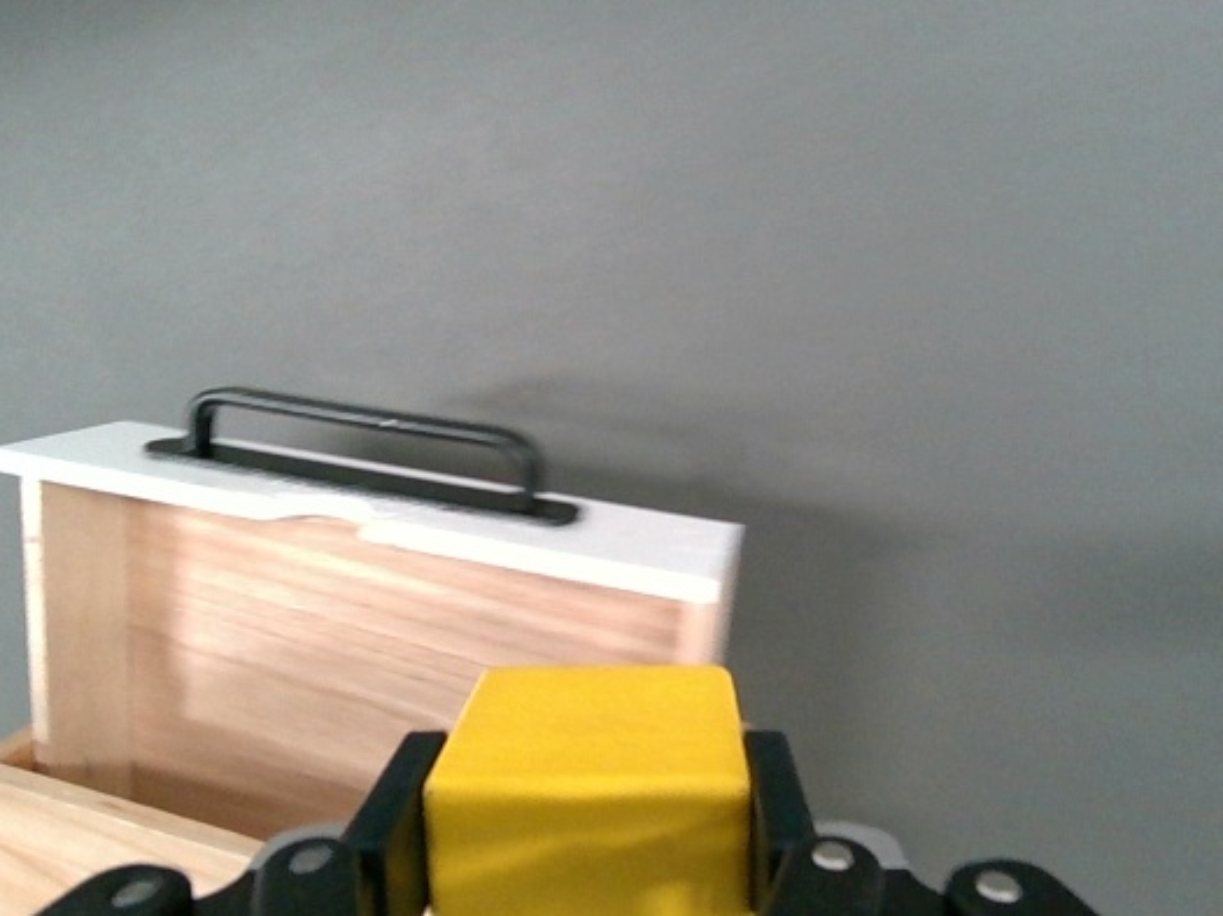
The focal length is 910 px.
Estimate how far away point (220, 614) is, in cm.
45.2
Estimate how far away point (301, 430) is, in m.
0.519
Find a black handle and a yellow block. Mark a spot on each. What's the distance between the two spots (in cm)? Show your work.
Black handle: pixel (518, 451), depth ≈ 37.4 cm
Yellow block: pixel (585, 800), depth ≈ 12.7 cm
Offset across the image ≈ 6.9 cm
Depth offset = 37.4 − 12.7 = 24.7 cm
Straight-line distance = √(offset across the image² + depth offset²) = √(6.9² + 24.7²) = 25.6 cm
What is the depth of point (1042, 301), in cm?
44.2
